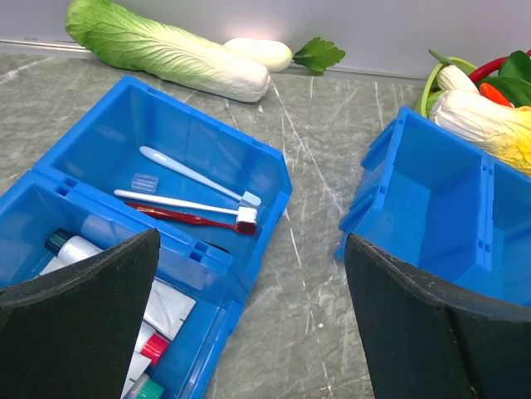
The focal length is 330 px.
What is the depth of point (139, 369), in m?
0.306
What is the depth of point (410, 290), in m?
0.083
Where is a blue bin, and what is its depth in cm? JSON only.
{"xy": [67, 190], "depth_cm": 29.5}
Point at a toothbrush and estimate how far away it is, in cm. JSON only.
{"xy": [250, 199], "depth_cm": 44.4}
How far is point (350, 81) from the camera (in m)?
0.660
